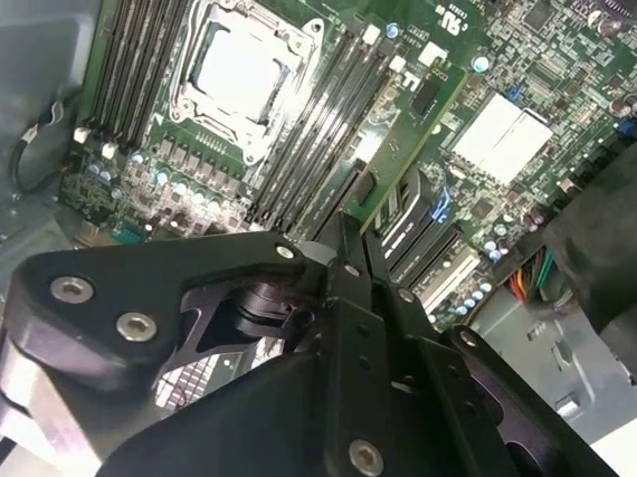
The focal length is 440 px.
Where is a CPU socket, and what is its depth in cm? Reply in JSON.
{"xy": [247, 64], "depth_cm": 26.5}
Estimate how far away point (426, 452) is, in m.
0.08
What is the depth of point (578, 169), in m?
0.28
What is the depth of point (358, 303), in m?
0.11
